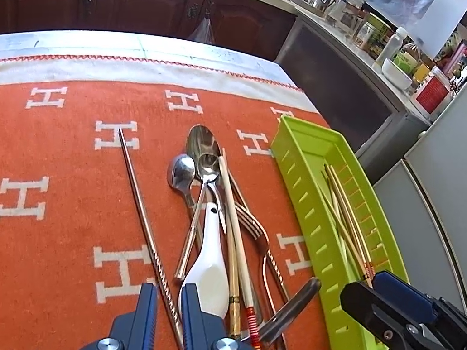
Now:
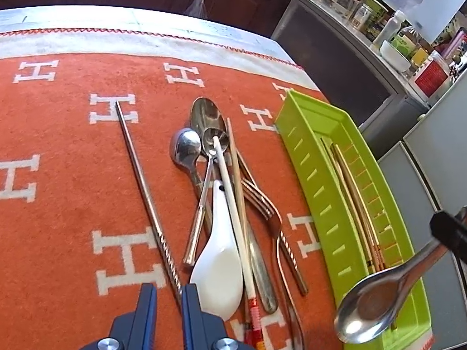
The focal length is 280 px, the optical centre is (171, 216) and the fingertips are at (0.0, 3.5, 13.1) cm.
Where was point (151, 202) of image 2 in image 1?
[148, 222]
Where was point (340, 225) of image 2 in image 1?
[328, 245]
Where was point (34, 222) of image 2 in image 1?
[42, 237]
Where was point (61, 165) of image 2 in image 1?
[67, 187]
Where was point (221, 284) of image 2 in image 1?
[209, 297]
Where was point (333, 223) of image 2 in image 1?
[322, 243]
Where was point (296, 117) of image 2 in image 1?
[289, 142]
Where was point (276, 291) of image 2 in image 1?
[262, 306]
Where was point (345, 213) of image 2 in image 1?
[332, 233]
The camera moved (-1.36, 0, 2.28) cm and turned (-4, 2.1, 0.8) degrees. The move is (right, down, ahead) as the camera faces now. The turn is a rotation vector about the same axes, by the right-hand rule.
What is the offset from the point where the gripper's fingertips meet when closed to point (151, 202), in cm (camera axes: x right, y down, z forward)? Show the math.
In image 1: (148, 222)
Lens distortion: too large to triangulate
Depth by eye ≈ 21.3 cm
Right of the camera = (x − centre x) × depth ÷ focal length = (151 − 171) × 21.3 ÷ 280 = -1.5 cm
Down from the camera = (y − centre y) × depth ÷ focal length = (202 − 216) × 21.3 ÷ 280 = -1.1 cm
From the fingertips = (right, down, depth) − fingertips = (-1.5, -1.1, 21.3) − (0.0, 3.5, 13.1) = (-1.5, -4.6, 8.2) cm
Between the fingers? no
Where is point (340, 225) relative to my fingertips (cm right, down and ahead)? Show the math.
In image 1: (328, 245)
Lens distortion: too large to triangulate
Depth by eye ≈ 21.9 cm
Right of the camera ≈ 15.3 cm
Down from the camera ≈ 0.8 cm
From the fingertips = (right, down, depth) − fingertips = (15.3, 0.8, 21.9) − (0.0, 3.5, 13.1) = (15.3, -2.7, 8.8) cm
Between the fingers? no
